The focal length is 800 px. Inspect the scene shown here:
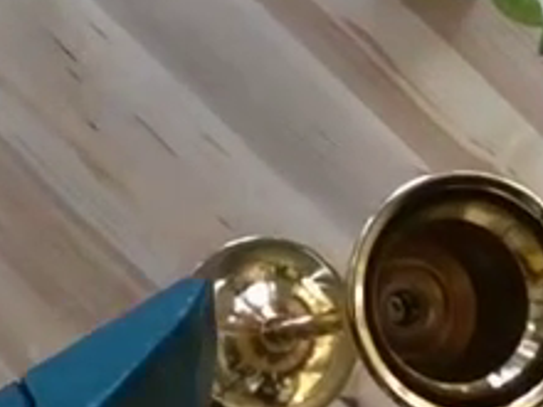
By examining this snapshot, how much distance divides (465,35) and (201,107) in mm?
112

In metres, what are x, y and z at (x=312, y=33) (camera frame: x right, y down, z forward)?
(0.016, -0.066, 0.308)

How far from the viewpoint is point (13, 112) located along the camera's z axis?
0.284 meters

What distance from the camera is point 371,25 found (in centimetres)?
31.2

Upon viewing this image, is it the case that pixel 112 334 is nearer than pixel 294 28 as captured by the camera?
Yes

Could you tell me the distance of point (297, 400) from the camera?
0.270 metres

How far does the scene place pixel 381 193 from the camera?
302 mm

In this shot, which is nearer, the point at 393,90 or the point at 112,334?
the point at 112,334

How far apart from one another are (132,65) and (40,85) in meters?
0.032

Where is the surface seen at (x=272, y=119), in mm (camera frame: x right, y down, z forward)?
(1, -32, 299)

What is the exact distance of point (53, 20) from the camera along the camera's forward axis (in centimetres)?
29.1

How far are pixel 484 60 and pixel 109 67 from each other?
0.484 ft

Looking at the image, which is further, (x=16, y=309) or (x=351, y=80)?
(x=351, y=80)

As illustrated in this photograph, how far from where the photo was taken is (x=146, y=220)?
0.286m

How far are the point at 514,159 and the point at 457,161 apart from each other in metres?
0.025

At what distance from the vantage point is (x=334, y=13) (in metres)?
0.310

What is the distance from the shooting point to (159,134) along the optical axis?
291mm
